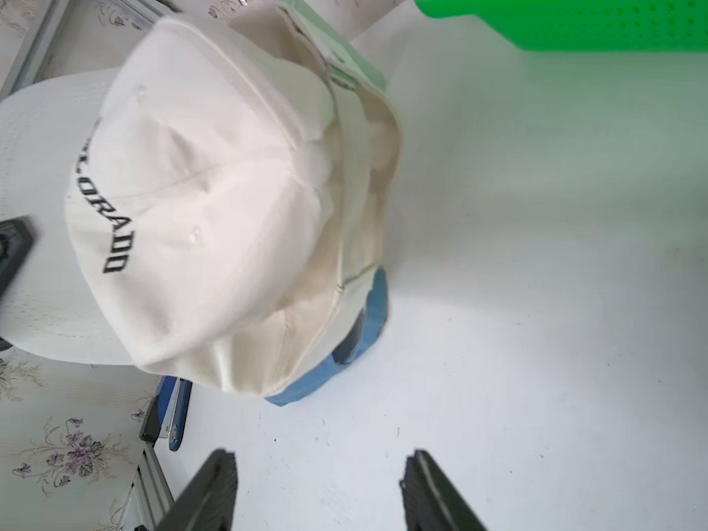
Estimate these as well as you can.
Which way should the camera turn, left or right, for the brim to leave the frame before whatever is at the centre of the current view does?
Right
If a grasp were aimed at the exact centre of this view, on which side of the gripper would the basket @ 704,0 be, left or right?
Right
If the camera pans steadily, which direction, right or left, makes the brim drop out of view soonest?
Right
